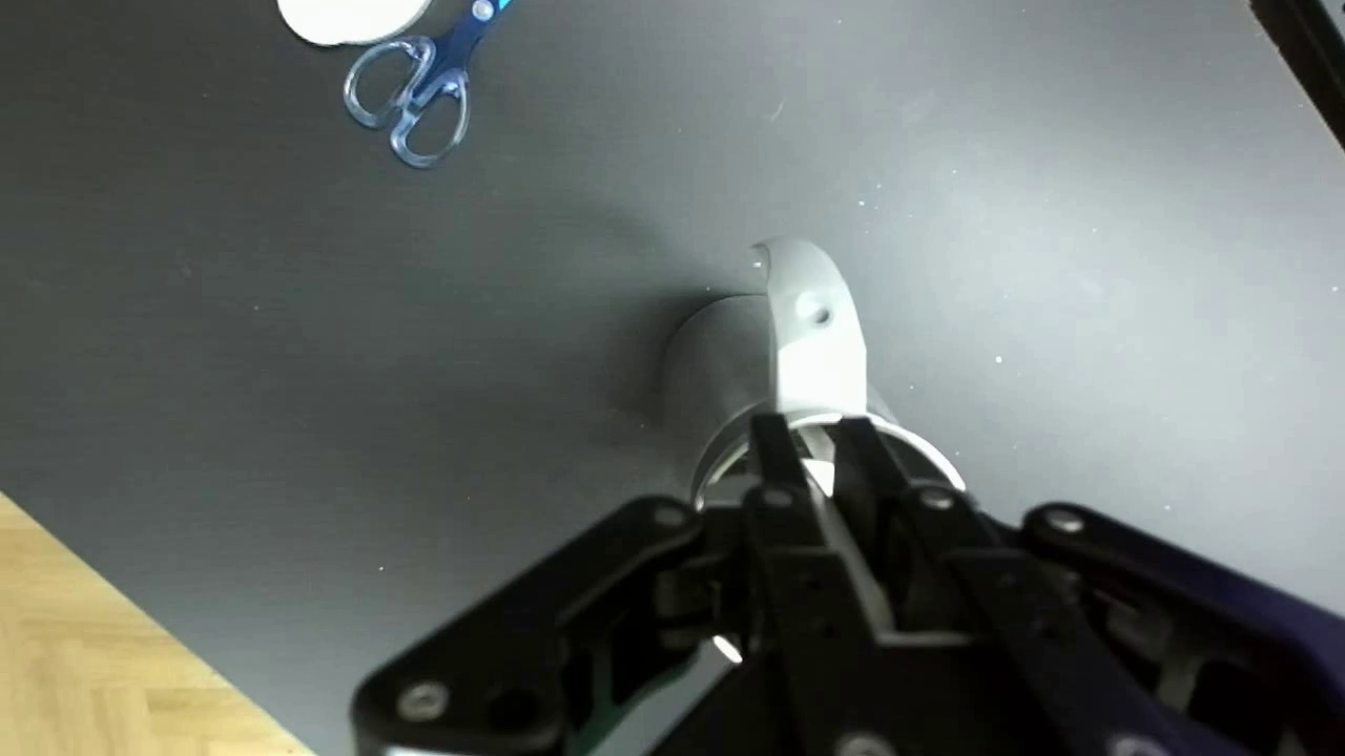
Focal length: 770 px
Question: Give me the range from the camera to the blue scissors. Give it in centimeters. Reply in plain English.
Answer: Somewhere near 40 cm.

